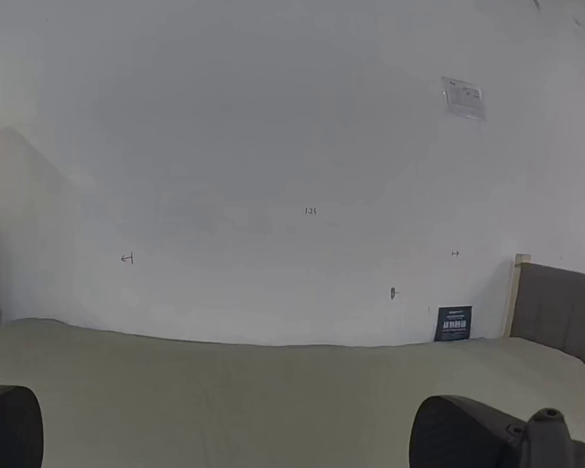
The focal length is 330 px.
<question>depth of the point at (90, 174)
Give it in centimeters. Leave out the unit.</question>
<answer>103.1</answer>
<question>closer one? the point at (155, 39) / the point at (452, 182)</question>
<answer>point at (155, 39)</answer>
<question>Tell me the distance from the viewpoint to the point at (324, 53). Give it in centimeters. Leave out the unit.</question>
<answer>112.8</answer>
<question>Depth reading at the point at (411, 105), in centimeters? Leave out the unit.</question>
<answer>118.7</answer>
<question>camera to the point at (410, 79) distance pls
Give it in centimeters. Leave out the unit.</question>
<answer>118.1</answer>
<question>dist the point at (270, 129) to the point at (90, 174), in centimeters? Leave out the unit.</question>
<answer>67.8</answer>
<question>Camera distance of the point at (270, 129), in centimeters? Leave out the unit.</question>
<answer>111.6</answer>
